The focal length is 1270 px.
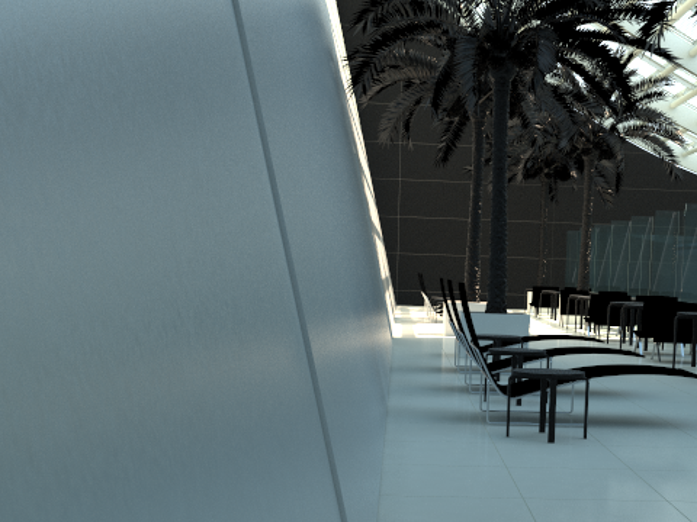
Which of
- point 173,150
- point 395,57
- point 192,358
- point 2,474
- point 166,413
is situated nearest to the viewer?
point 2,474

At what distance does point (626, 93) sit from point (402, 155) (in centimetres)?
2534

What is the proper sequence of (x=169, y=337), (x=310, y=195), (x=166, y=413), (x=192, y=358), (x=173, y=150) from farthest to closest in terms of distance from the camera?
1. (x=310, y=195)
2. (x=173, y=150)
3. (x=192, y=358)
4. (x=169, y=337)
5. (x=166, y=413)

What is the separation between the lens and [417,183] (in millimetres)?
43422

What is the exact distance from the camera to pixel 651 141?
31875mm

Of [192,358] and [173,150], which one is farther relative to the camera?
[173,150]

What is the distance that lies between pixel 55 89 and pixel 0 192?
36cm

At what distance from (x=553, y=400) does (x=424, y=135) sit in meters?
34.6

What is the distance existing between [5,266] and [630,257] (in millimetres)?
28908

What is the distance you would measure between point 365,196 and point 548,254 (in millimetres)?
21069

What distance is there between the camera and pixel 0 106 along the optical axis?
4.58 ft

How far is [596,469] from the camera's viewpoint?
315 inches

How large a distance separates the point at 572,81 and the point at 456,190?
1266cm

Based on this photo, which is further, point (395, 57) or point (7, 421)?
point (395, 57)

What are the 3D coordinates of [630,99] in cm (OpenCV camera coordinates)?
(404, -230, 1823)

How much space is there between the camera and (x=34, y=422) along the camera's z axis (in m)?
1.25

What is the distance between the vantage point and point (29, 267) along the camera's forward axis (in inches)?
53.5

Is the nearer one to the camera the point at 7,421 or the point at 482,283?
the point at 7,421

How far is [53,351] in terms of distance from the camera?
4.49 feet

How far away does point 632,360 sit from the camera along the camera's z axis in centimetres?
1866

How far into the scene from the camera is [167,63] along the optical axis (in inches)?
104

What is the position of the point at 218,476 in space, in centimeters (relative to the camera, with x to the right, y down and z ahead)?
(-22, 37, 218)

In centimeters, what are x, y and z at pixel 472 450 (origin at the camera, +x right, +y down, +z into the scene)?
(86, 132, 877)
